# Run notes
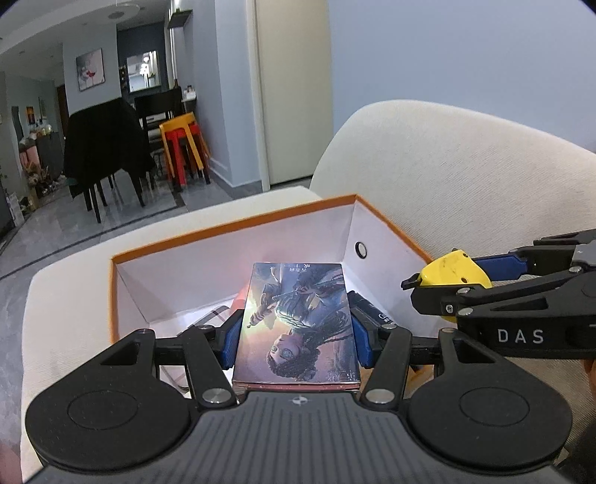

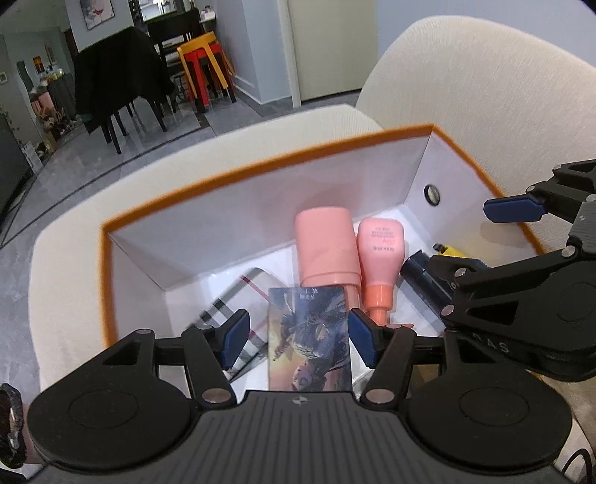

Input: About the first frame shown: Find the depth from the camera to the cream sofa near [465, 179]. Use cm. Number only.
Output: 28.8
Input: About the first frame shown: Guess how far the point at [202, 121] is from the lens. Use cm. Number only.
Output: 208.9
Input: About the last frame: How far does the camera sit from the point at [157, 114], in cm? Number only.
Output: 162.3
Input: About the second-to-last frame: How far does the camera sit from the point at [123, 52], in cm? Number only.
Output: 287.2
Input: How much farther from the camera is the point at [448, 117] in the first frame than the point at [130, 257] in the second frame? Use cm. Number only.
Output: 12.2
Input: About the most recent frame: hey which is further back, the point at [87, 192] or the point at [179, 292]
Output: point at [87, 192]
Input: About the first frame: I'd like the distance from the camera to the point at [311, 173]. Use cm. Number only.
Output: 207.4
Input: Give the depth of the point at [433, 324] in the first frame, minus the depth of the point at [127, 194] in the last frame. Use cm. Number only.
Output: -5.4
